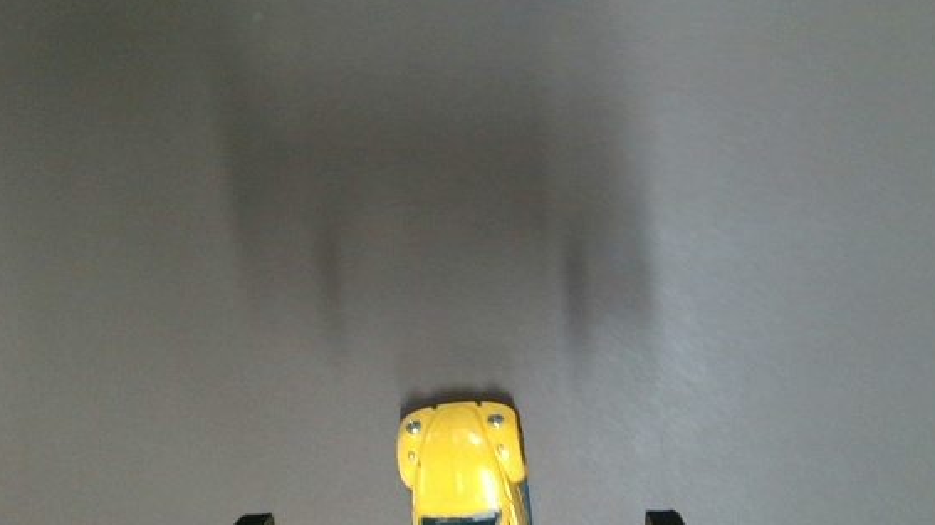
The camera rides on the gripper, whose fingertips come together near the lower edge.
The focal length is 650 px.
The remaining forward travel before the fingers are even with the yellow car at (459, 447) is 5.7 cm.
